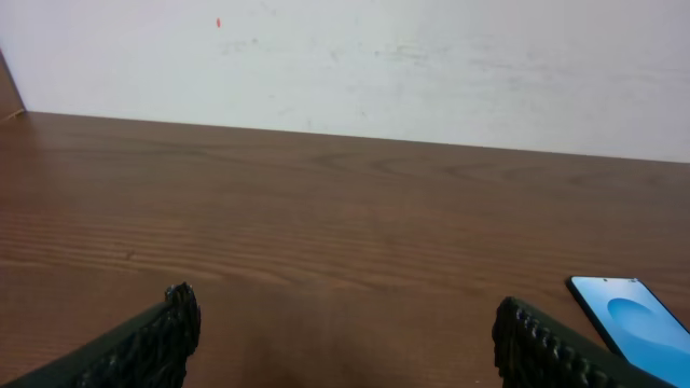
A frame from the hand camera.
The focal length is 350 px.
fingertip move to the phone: right 25.0 cm; down 16.2 cm; forward 14.1 cm
